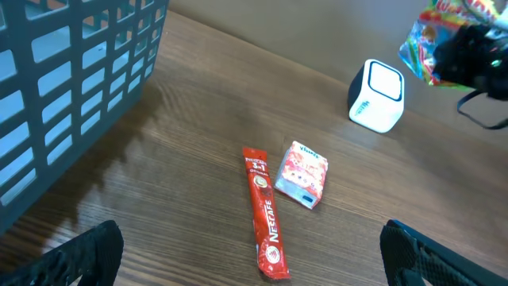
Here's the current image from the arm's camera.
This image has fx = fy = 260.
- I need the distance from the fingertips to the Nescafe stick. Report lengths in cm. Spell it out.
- seventeen centimetres
